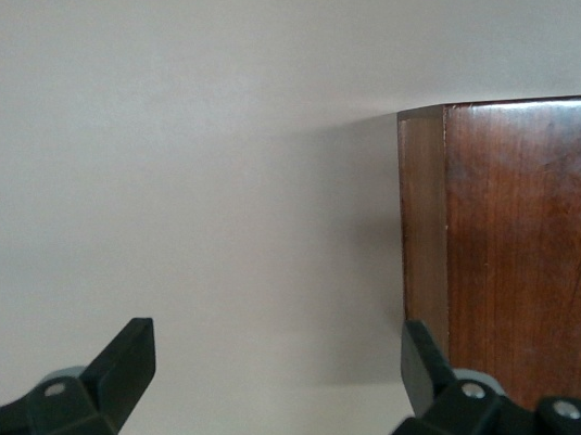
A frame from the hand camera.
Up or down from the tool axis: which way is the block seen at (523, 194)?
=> You'd move up.
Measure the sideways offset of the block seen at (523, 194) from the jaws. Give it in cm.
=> 21.4 centimetres right.
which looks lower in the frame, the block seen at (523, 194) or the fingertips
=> The fingertips are lower in the frame.
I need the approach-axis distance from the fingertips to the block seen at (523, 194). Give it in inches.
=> The block seen at (523, 194) is 9.0 inches ahead.
